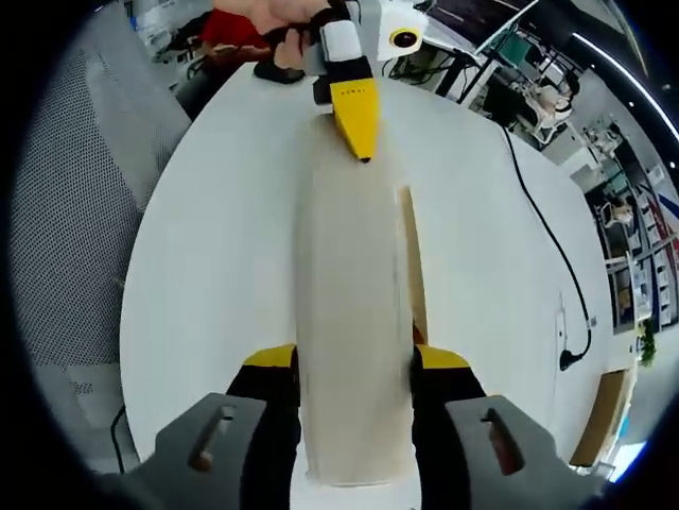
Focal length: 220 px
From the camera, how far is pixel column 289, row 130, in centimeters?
24.0 cm
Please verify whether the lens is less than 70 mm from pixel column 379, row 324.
no
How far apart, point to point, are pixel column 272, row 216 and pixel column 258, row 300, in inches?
3.0 in
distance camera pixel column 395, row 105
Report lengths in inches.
12.2 in
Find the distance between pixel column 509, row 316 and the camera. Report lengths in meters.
0.213 m
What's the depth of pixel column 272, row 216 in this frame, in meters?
0.195 m
